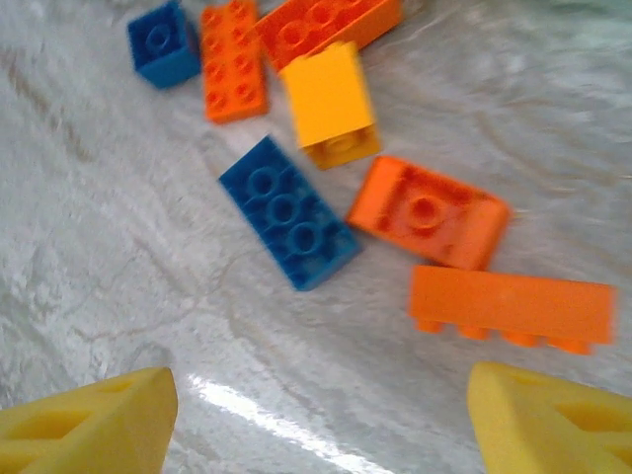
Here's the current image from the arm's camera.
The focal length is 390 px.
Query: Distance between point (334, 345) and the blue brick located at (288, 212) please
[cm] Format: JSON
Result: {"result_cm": 6.3}
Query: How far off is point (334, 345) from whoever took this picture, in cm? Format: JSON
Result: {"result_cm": 17.3}
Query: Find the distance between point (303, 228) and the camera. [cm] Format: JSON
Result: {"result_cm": 16.3}
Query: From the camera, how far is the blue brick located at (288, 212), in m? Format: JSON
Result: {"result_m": 0.170}
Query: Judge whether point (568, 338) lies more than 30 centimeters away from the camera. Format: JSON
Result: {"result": false}
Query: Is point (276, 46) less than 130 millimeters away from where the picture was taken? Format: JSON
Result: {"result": false}
